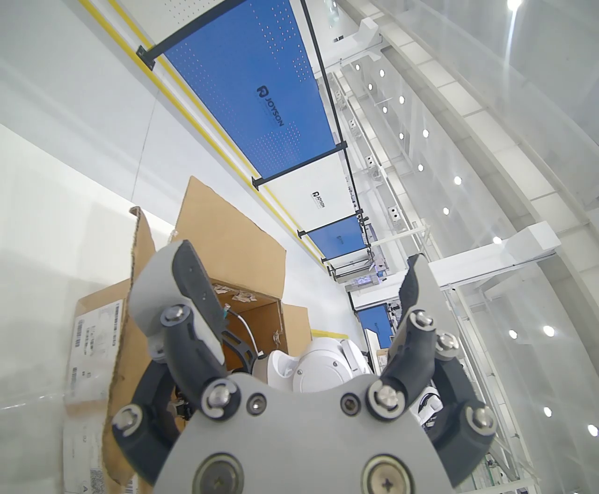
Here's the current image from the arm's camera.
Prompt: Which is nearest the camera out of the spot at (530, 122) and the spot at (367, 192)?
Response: the spot at (530, 122)

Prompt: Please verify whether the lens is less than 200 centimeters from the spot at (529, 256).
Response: no

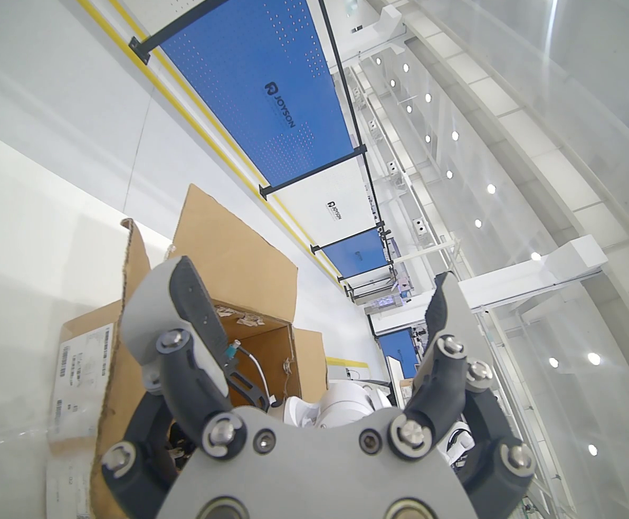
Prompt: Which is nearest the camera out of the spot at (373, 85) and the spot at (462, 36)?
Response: the spot at (462, 36)

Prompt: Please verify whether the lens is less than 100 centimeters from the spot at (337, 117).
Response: no

